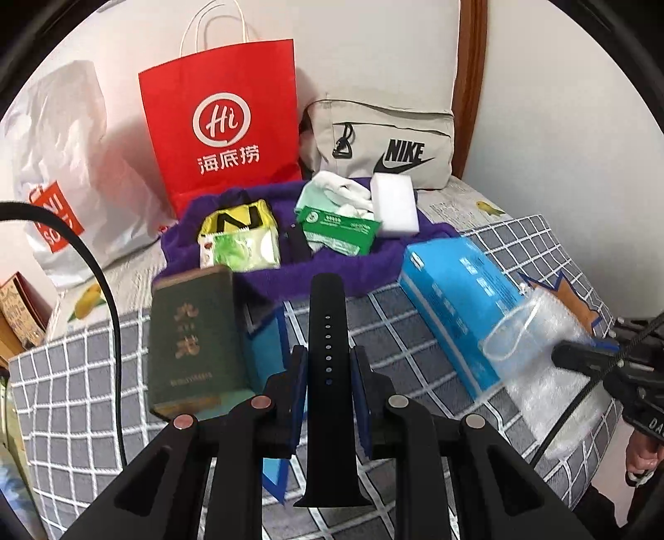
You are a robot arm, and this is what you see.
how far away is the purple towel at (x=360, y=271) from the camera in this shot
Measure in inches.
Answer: roughly 10.0 inches
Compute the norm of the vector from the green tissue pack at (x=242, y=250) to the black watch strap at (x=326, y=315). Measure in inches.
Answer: roughly 6.4 inches
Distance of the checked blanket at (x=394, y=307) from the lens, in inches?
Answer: roughly 10.2 inches
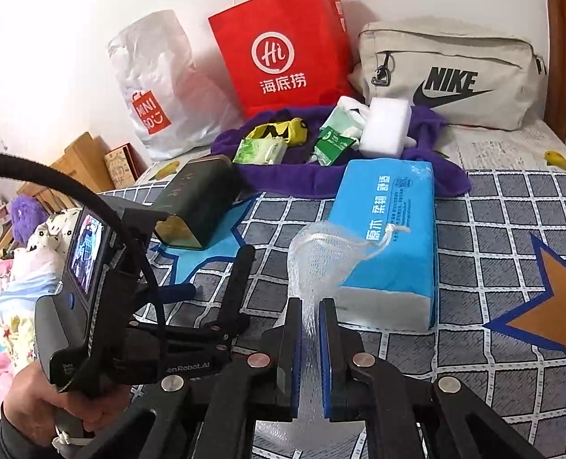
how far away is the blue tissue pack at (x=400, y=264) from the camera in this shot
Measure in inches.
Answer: roughly 6.5 inches
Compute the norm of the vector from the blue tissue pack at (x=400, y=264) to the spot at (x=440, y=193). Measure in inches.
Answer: roughly 5.8 inches
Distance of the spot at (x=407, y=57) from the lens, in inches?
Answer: roughly 13.9 inches
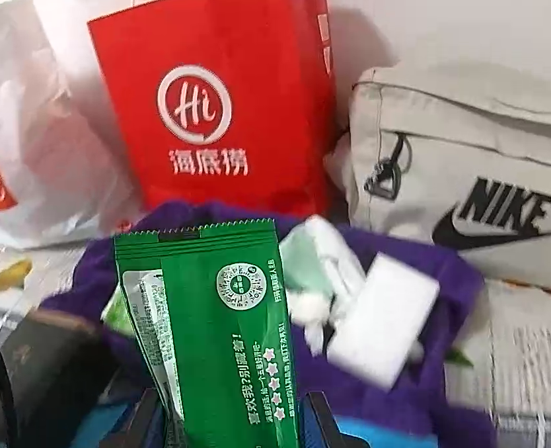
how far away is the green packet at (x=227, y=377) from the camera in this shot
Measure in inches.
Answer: roughly 4.1 inches
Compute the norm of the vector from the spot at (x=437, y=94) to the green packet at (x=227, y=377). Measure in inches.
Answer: roughly 13.0 inches
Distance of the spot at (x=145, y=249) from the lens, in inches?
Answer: roughly 4.5 inches
